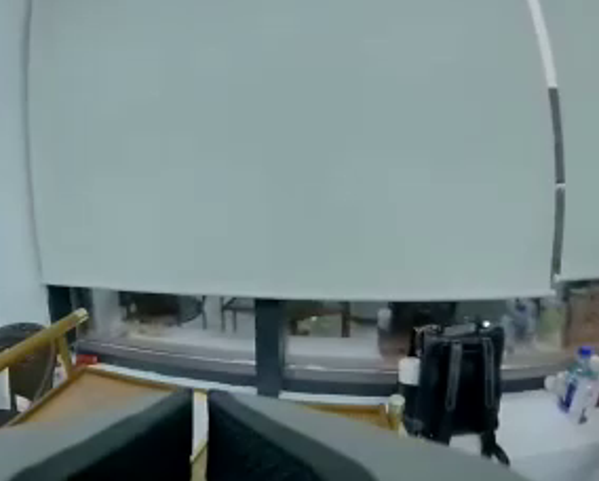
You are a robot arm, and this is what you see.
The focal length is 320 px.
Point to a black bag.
(454, 382)
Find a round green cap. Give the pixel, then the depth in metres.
No round green cap in this image
